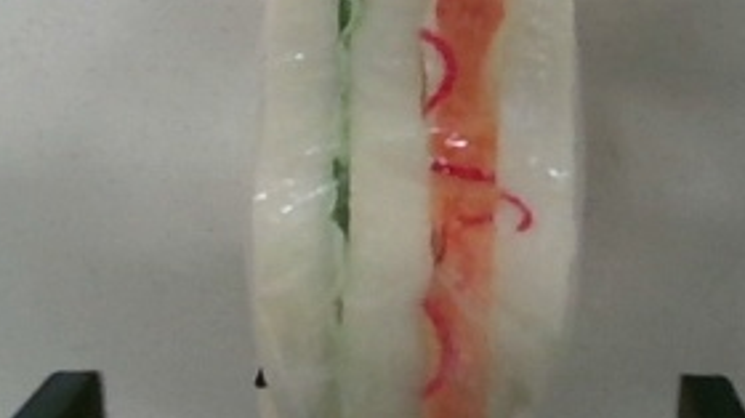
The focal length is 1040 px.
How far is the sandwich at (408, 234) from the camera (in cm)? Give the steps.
Real size: about 4.8 cm
Endpoints: (251, 234), (578, 234)
Size in the image = 578 - 251 = 327 px
Depth = focal length * real size / size in the image = 1040 * 4.8 / 327 = 15.3 cm
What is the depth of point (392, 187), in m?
0.153
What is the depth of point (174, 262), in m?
0.230
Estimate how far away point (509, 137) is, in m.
0.157
